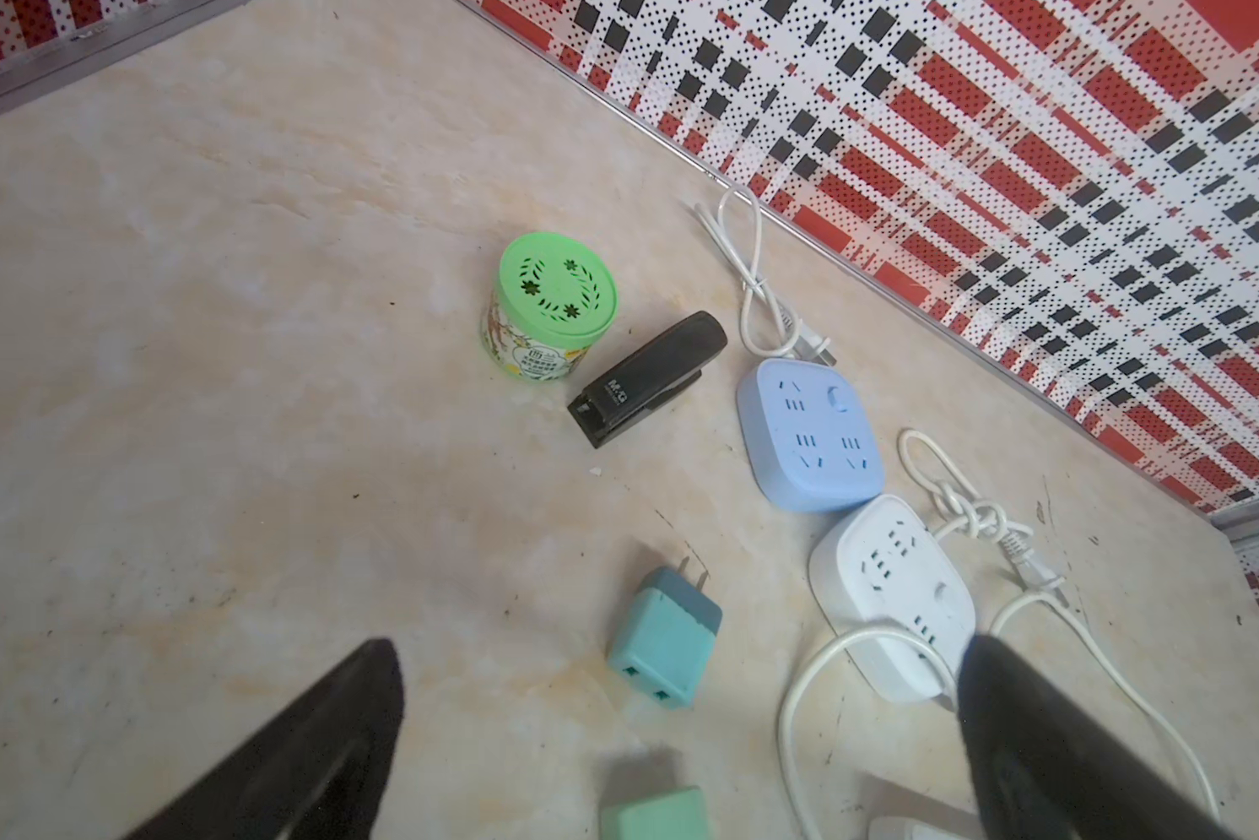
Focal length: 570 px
Question: How wide must the gripper open to fit around the blue socket block @ 670,630? In centimetres, please.
Answer: ~4 centimetres.

Question: nearer the camera? the power strip @ 883,573 or the blue socket block @ 670,630
Answer: The blue socket block.

